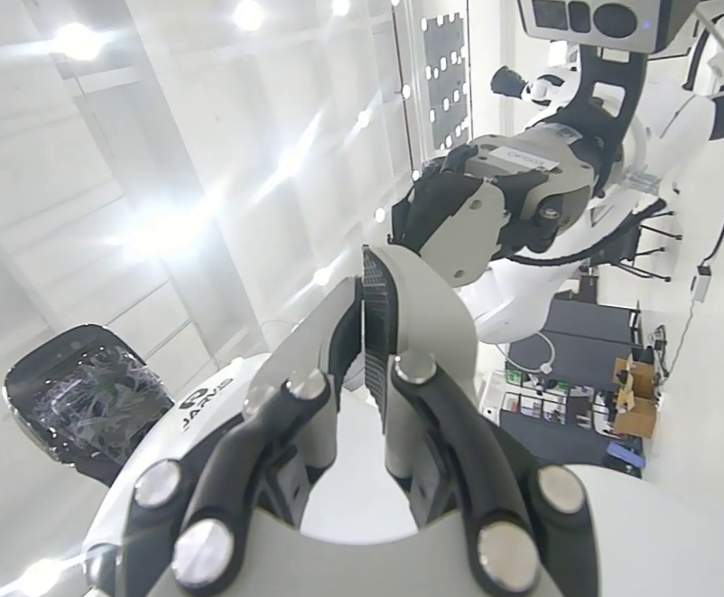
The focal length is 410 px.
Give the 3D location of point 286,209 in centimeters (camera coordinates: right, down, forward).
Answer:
(-109.5, -132.5, 579.5)

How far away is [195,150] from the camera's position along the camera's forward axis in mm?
4633

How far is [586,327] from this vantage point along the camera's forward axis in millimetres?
4676

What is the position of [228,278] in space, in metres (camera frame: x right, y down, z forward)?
(-1.820, -0.297, 5.505)

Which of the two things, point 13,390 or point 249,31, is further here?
point 249,31

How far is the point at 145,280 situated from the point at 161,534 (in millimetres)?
5281

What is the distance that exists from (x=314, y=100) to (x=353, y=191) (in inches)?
63.46

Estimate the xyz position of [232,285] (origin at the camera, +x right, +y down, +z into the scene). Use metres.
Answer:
(-1.782, -0.200, 5.550)

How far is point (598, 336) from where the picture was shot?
4.481 m

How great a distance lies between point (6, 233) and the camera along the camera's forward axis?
3.619 metres

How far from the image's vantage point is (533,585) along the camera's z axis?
5.7 centimetres

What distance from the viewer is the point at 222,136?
4.855 metres

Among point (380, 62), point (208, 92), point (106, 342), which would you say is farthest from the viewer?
point (380, 62)

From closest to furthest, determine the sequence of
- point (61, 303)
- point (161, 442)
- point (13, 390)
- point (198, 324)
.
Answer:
1. point (161, 442)
2. point (13, 390)
3. point (61, 303)
4. point (198, 324)

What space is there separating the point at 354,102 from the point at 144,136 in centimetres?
344.0

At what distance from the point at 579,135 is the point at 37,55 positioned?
4947 millimetres

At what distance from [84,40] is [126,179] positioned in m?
1.348

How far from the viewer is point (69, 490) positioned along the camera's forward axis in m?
4.275

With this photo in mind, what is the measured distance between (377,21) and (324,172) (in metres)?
2.878

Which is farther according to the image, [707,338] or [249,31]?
[249,31]

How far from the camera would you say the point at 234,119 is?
490.9 centimetres

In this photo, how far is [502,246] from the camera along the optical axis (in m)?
0.212

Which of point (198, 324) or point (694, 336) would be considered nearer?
point (694, 336)
